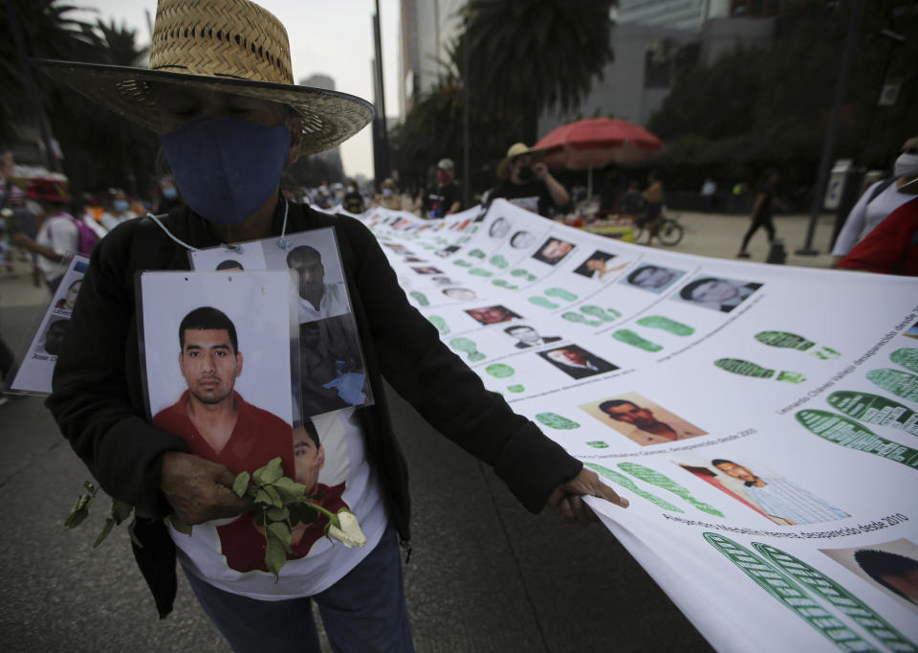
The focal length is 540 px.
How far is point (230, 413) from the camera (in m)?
0.676
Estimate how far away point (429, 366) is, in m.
0.834
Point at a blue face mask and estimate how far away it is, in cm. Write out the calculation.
Position in the image: (226, 165)
Endpoints: (168, 161), (283, 168)
Span in pixels = sqrt((283 - 168)**2 + (168 - 161)**2) = 115 px
True span ~ 16.5 cm
Distance from the camera = focal length * true span / span in pixels = 540 * 16.5 / 115 = 77.5 cm
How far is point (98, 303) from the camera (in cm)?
72.2
